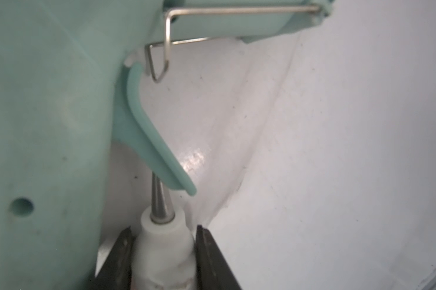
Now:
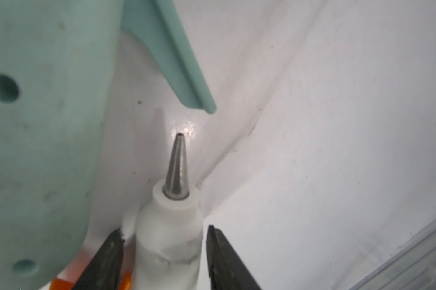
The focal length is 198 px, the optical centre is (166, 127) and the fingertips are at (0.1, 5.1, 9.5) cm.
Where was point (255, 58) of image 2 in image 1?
[232, 128]
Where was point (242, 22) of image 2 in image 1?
[216, 102]
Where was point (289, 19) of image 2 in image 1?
[256, 93]
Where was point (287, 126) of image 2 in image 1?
[272, 177]
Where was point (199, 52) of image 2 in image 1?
[182, 131]
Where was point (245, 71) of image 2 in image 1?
[224, 139]
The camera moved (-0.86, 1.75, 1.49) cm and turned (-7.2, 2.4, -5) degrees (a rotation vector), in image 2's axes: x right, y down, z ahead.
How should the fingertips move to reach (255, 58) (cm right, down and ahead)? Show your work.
In image 1: (232, 128)
Lens distortion: small, but non-square pixels can throw off triangulation
Estimated depth ≈ 8.2 cm
Right of the camera ≈ 3.7 cm
Down from the camera ≈ -2.7 cm
From the fingertips = (right, down, depth) - fingertips = (3.7, -2.7, 8.2) - (0.1, 5.1, 9.5) = (3.6, -7.8, -1.3) cm
Between the fingers? no
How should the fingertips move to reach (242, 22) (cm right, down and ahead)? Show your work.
In image 1: (216, 102)
Lens distortion: small
With the camera's turn undone = (216, 102) rotated by (7.2, -2.4, 5) degrees = (211, 81)
Disparity in y = 81 - 22 = 59 px
Pixels from centre = 81 - 127 = -46 px
Depth = (focal length · move down - pixels from centre · move ahead) / disparity = (198 · 1.75 - (-46) · 1.49) / 59 = (346.5 - (-68.54)) / 59 = 415.04 / 59 = 7.0 cm
Right of the camera ≈ 2.7 cm
Down from the camera ≈ -3.5 cm
From the fingertips = (right, down, depth) - fingertips = (2.7, -3.5, 7.0) - (0.1, 5.1, 9.5) = (2.6, -8.6, -2.5) cm
Between the fingers? no
